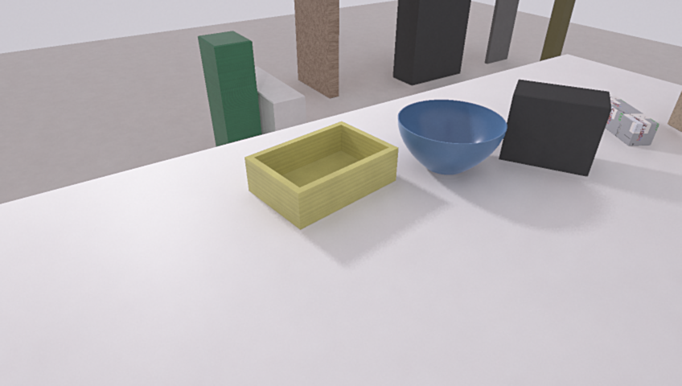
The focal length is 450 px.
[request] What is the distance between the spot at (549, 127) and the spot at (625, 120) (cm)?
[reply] 12 centimetres
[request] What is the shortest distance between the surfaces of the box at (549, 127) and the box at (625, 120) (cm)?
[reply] 5 centimetres
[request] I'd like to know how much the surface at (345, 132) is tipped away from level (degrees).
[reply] 89 deg
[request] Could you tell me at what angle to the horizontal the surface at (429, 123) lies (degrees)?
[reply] 60 deg
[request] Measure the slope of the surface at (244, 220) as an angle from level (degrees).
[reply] 0 deg
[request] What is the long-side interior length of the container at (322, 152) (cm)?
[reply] 9 centimetres
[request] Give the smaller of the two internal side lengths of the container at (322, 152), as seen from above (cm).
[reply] 6 centimetres
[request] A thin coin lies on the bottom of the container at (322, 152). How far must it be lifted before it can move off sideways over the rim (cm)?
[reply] 3 centimetres
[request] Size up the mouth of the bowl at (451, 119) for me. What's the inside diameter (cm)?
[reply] 9 centimetres
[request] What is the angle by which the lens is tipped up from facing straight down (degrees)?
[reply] 57 deg
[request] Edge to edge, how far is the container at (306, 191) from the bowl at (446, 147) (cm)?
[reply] 1 centimetre
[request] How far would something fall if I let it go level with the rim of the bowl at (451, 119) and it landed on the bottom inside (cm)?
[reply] 4 centimetres
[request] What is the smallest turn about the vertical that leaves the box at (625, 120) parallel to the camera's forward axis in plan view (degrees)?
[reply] 4 deg
